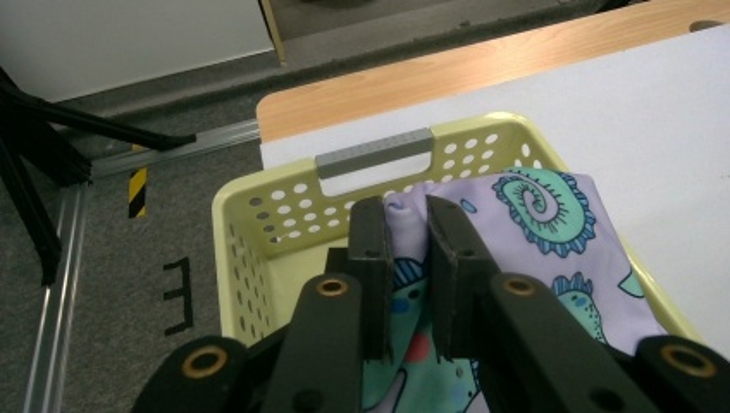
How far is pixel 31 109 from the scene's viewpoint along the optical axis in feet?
3.044

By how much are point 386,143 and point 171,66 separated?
129.5cm

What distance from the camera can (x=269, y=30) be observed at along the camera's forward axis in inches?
50.60

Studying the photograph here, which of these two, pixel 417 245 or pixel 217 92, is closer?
pixel 417 245

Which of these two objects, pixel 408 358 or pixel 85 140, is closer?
pixel 408 358

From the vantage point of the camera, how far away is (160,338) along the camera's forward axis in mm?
852

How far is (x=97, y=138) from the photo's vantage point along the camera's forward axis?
121.3 cm

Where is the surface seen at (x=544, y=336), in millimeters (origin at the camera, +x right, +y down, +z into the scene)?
(28, 20, 58)

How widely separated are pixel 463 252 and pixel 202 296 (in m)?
0.942

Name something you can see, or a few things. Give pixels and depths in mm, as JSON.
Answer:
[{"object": "cloth", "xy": [551, 224], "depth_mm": 127}, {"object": "basket", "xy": [283, 215], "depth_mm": 259}]

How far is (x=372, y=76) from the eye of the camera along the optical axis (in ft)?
1.429

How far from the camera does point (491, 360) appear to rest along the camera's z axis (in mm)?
71

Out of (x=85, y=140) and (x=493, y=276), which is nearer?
(x=493, y=276)

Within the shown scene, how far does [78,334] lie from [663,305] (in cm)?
110.1

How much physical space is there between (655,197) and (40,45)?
1.489m

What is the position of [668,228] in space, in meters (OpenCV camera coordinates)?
(0.236, 0.017, 0.288)

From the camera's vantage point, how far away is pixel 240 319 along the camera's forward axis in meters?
0.196

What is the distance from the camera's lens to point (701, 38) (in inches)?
16.04
